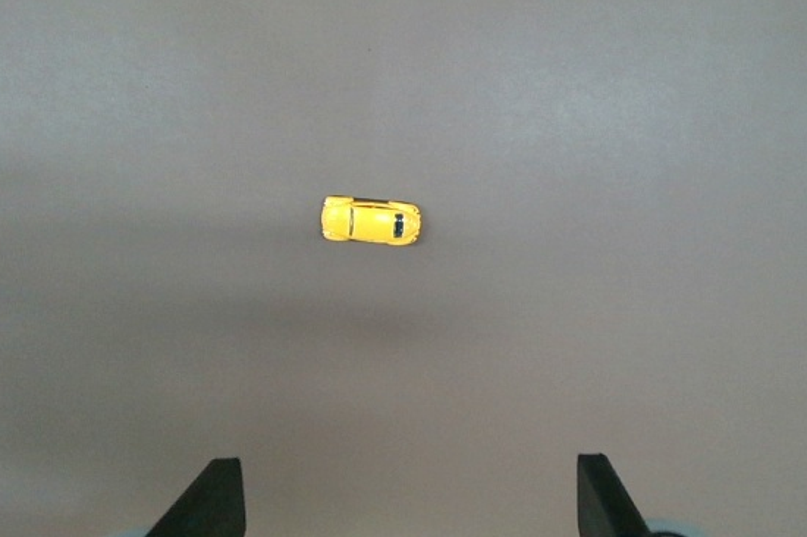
Aiming the tool tip at the yellow beetle car located at (349, 217) without moving forward requires 87 mm left and 51 mm up.
The along-axis distance from the fingertips to the yellow beetle car located at (349, 217) works out to 428 mm.
